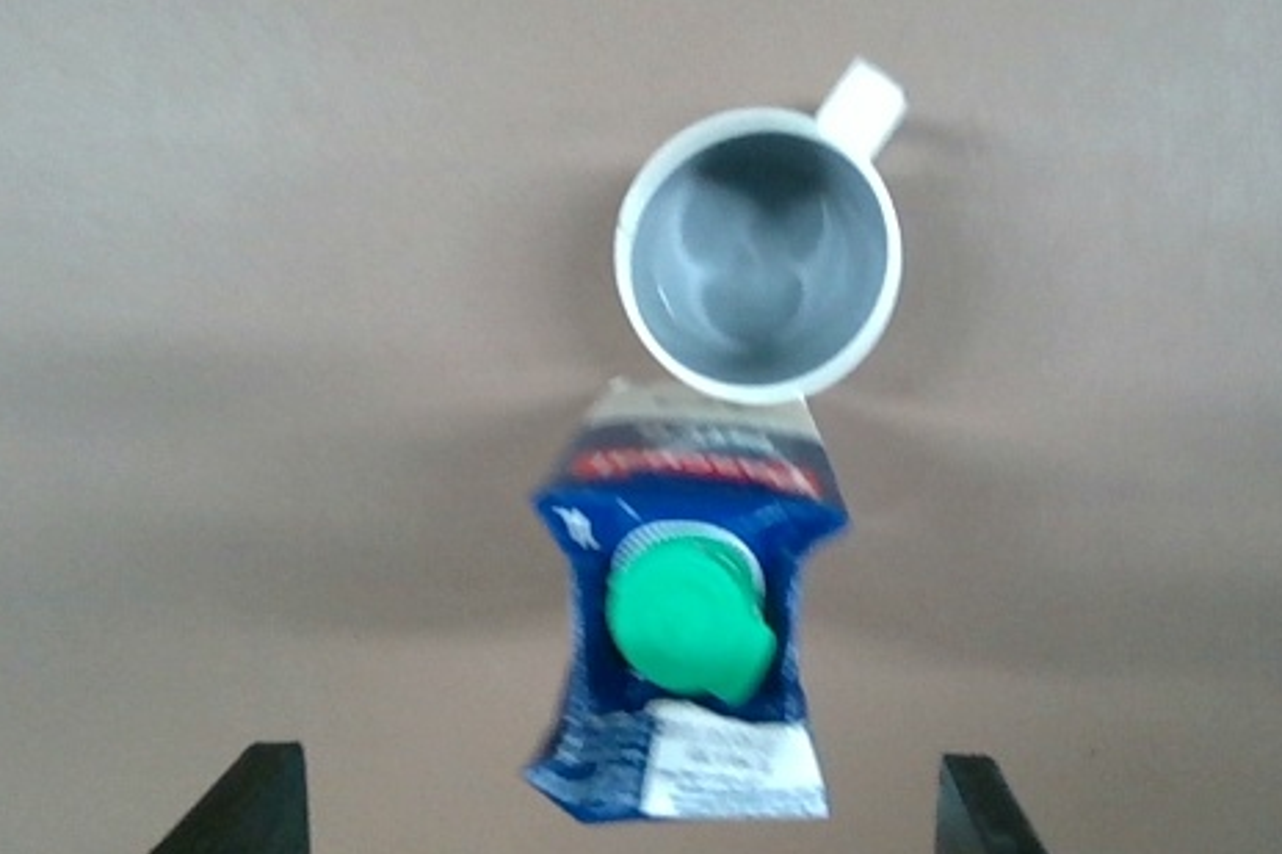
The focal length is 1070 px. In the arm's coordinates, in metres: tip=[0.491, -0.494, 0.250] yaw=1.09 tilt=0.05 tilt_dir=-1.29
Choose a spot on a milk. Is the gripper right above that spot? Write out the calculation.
Milk: at (689, 639)
Going straight down, the gripper lands at: (656, 648)
Gap right in the picture ≈ 0.007 m
Gap up in the picture ≈ 0.002 m
Picture right, in the arm's axes = (cos(yaw), sin(yaw)) = (cos(1.09), sin(1.09)) = (0.462, 0.887)
Picture up, in the arm's axes = (-sin(yaw), cos(yaw)) = (-0.887, 0.462)
Move = gap right · picture right + gap up · picture up = 0.007 · (0.462, 0.887) + 0.002 · (-0.887, 0.462) = (0.001, 0.007) m
Goal = tip + move = (0.491, -0.494) + (0.001, 0.007) = (0.492, -0.487) m
Length of the move = √(0.001² + 0.007²) = 0.007 m
Lined up (within 0.02 m)? 0.007 < 0.02, so yes
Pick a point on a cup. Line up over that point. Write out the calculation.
Cup: at (758, 255)
Going straight down, the gripper lands at: (656, 648)
Gap right in the picture ≈ 0.028 m
Gap up in the picture ≈ 0.089 m
Picture right, in the arm's axes = (cos(yaw), sin(yaw)) = (cos(1.09), sin(1.09)) = (0.462, 0.887)
Picture up, in the arm's axes = (-sin(yaw), cos(yaw)) = (-0.887, 0.462)
Move = gap right · picture right + gap up · picture up = 0.028 · (0.462, 0.887) + 0.089 · (-0.887, 0.462) = (-0.066, 0.066) m
Goal = tip + move = (0.491, -0.494) + (-0.066, 0.066) = (0.425, -0.428) m
Length of the move = √((-0.066)² + 0.066²) = 0.093 m
Lined up before moving (within 0.02 m)? 0.093 ≥ 0.02, so no
